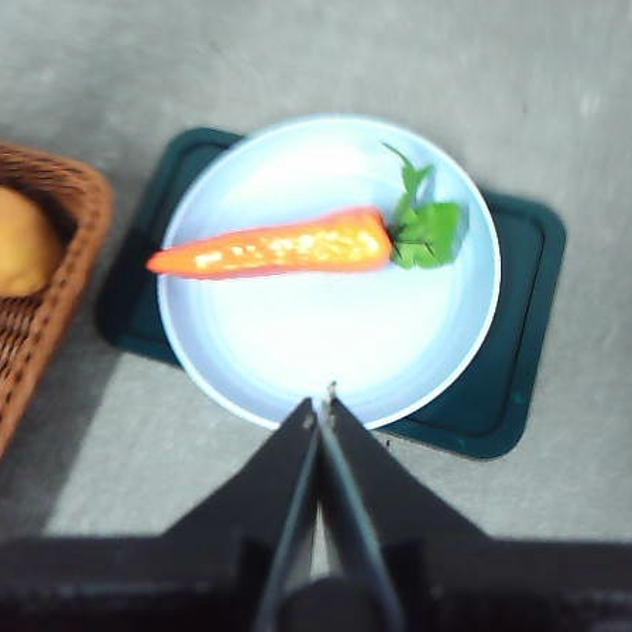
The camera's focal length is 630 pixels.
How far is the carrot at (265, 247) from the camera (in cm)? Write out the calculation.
Actual size ≈ 13.6 cm
Edge pixels: (150, 258), (388, 236)
Size in pixels = √((388 - 150)² + (258 - 236)²) = 239 px
Depth = focal length × actual size / size in pixels = 630 × 13.6 / 239 = 35.8 cm
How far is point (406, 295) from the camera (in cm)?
38.4
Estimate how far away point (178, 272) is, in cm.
36.3
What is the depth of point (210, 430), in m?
0.375
